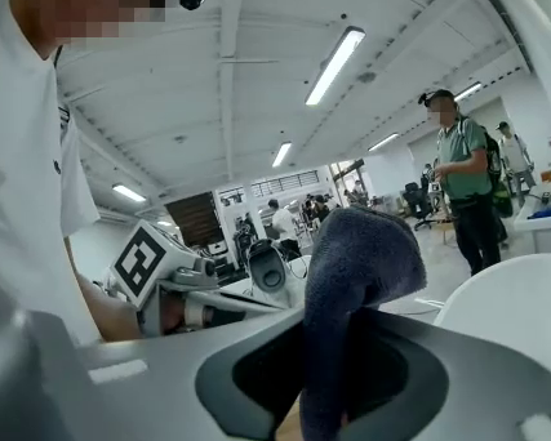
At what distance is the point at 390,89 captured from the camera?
249.8cm

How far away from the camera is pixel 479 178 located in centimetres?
82.9

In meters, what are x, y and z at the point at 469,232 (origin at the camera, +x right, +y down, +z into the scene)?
(1.430, 0.109, 1.008)

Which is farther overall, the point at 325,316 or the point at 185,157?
the point at 185,157

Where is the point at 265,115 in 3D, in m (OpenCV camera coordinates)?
(-0.224, -1.650, 2.926)

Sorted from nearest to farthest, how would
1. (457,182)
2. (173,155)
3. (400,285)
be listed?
(400,285) < (457,182) < (173,155)

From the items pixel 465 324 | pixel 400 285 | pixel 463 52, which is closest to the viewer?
pixel 400 285

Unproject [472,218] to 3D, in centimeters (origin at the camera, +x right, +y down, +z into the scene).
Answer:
(139.1, -0.3, 94.3)

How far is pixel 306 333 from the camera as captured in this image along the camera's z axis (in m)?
0.085

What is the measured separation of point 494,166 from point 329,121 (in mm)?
3110

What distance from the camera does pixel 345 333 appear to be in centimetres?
7.9

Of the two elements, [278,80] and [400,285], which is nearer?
[400,285]

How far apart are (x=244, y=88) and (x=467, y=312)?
9.639 feet

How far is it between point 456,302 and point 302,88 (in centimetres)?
288.9

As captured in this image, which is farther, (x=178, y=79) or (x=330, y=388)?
(x=178, y=79)

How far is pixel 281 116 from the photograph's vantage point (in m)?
3.058

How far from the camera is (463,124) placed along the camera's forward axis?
2.675 feet

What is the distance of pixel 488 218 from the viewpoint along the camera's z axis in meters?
0.863

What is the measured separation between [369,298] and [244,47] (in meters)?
2.344

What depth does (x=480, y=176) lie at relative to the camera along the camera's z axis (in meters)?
0.819

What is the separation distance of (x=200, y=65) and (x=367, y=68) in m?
2.078

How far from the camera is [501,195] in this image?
85.2cm

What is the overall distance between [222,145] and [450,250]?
4.248 meters
